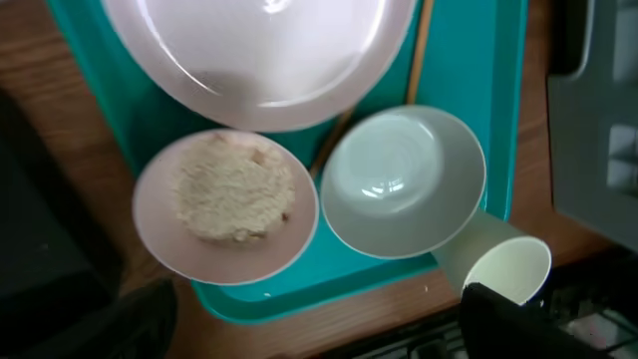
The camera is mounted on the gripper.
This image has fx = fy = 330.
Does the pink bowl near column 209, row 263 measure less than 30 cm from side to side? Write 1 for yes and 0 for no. 1
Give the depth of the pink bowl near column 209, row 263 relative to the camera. 25.1 cm.
